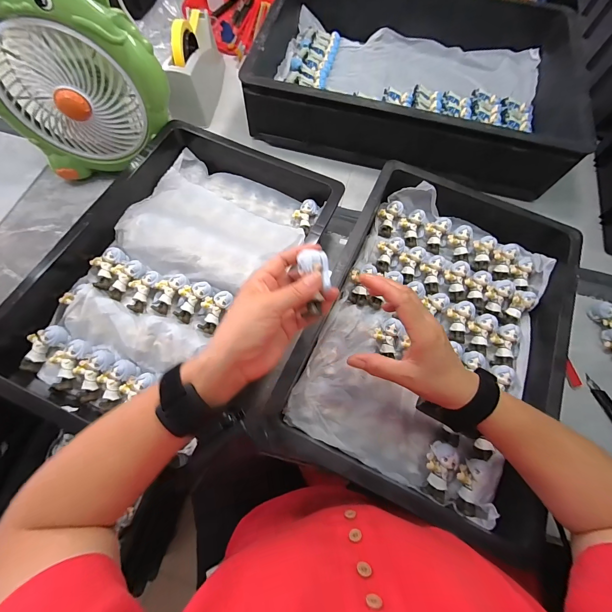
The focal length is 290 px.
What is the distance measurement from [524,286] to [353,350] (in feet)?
0.931

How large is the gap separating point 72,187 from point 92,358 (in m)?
0.358

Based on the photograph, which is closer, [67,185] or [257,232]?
[257,232]

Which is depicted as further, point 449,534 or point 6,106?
point 6,106

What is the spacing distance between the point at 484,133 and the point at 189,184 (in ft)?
1.599

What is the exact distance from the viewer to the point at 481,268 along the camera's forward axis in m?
0.462

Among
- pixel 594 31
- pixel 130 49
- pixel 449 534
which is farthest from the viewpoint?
pixel 594 31

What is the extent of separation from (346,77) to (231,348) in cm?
68.4

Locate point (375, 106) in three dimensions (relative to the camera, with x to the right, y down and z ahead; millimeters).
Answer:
(114, -327, 482)

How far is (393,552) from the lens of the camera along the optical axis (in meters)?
0.250

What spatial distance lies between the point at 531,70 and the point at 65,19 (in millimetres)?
830

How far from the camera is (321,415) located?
382mm

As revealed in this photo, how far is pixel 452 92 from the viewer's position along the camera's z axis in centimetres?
61.1

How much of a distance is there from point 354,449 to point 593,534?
0.731 feet

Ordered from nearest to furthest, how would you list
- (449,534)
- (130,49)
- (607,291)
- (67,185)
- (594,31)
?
(449,534) < (130,49) < (607,291) < (67,185) < (594,31)

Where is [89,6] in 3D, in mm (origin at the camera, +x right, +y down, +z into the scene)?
(-255, -352, 345)

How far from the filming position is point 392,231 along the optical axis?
0.502 meters

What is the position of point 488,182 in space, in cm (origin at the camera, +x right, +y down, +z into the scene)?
(33.8, -22.8, 54.4)

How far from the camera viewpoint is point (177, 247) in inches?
16.78

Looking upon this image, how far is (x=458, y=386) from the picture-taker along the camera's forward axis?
281mm

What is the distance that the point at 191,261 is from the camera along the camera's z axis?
0.423 meters

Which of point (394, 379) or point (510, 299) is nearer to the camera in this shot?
point (394, 379)

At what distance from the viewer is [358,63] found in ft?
2.145
